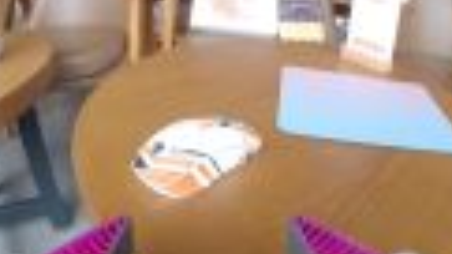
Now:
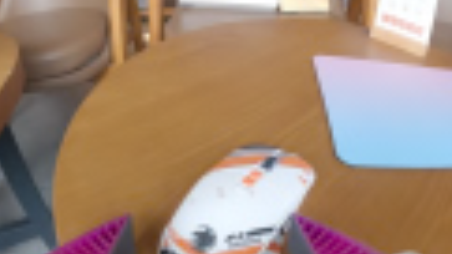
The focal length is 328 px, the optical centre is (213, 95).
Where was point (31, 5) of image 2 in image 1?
[60, 19]
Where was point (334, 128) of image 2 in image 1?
[282, 111]
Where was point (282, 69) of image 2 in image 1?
[255, 73]
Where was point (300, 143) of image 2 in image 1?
[253, 118]
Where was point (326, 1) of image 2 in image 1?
[321, 32]
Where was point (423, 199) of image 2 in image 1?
[343, 161]
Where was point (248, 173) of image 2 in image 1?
[202, 118]
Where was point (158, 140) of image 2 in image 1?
[152, 108]
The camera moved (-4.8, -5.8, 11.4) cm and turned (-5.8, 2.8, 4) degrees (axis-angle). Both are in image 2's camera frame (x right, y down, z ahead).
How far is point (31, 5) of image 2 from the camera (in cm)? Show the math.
Match in image 1: (60, 19)
Lens distortion: too large to triangulate
Depth: about 98.5 cm
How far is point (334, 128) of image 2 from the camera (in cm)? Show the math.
Match in image 1: (282, 111)
Lens distortion: too large to triangulate
Depth: about 29.3 cm
